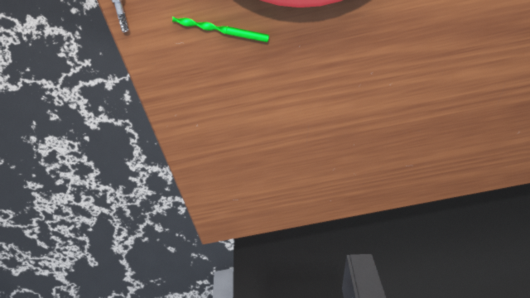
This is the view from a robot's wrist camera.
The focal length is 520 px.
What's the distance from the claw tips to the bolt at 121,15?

~30.8 cm.

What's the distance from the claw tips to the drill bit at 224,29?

~30.3 cm.

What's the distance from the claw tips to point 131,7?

~31.3 cm.

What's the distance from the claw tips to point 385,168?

~40.0 cm.

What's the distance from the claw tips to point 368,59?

~34.0 cm.

